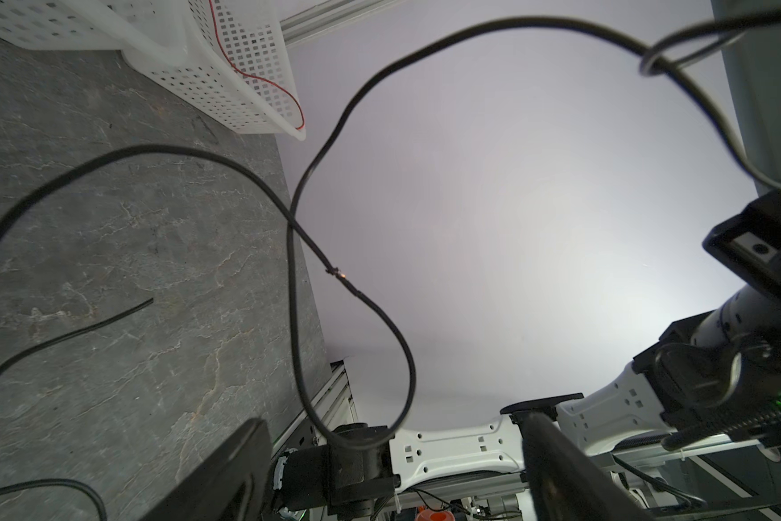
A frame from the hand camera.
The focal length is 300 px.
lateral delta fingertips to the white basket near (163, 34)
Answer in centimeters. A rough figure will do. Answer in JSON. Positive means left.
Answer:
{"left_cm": 18}
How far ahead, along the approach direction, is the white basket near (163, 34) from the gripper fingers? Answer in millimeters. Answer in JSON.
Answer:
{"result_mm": 229}
